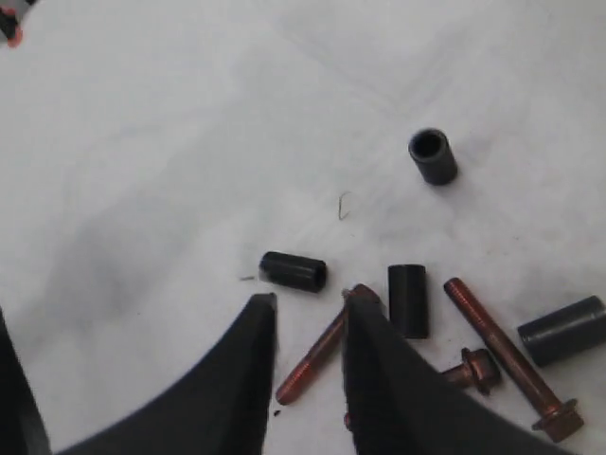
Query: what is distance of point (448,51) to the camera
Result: 25.6 centimeters
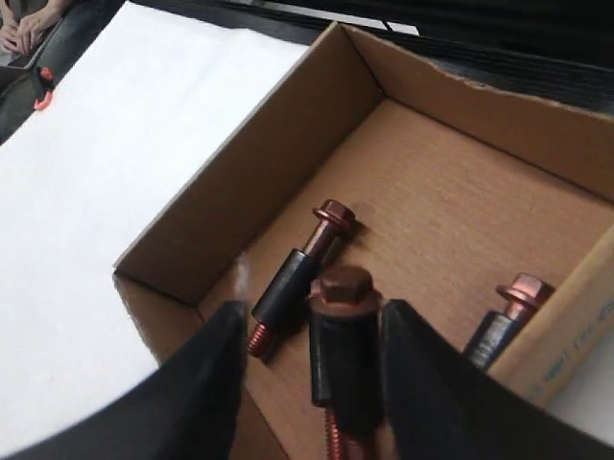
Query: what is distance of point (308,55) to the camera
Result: 21.0 centimeters
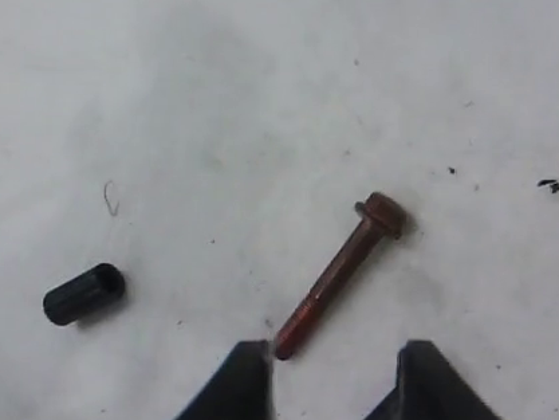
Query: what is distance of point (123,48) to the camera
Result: 34.1 centimeters
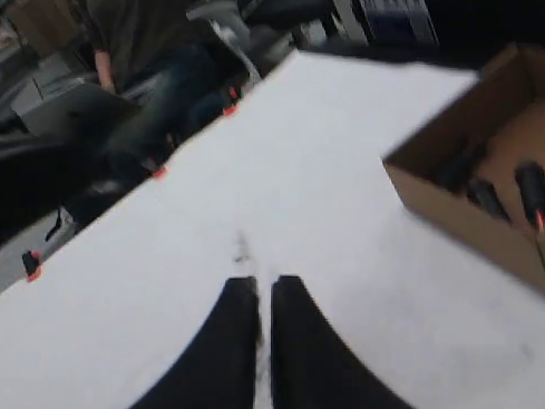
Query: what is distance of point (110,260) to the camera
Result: 62.1 centimeters
